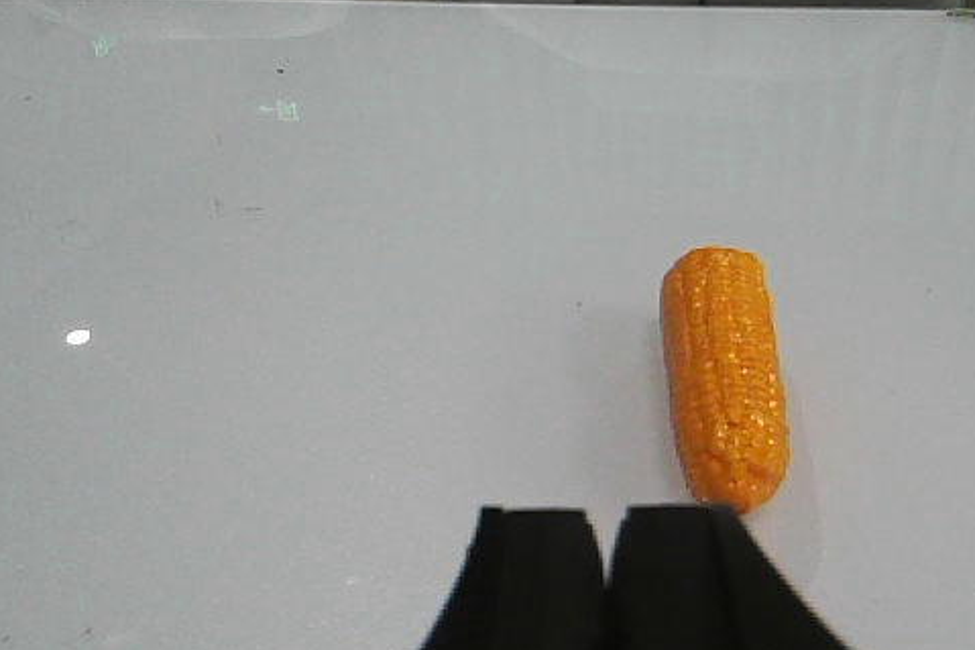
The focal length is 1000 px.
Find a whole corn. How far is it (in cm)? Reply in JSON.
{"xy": [717, 325], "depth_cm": 36.6}
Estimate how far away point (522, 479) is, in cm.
35.9
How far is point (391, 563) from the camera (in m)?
0.326
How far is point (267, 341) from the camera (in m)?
0.431
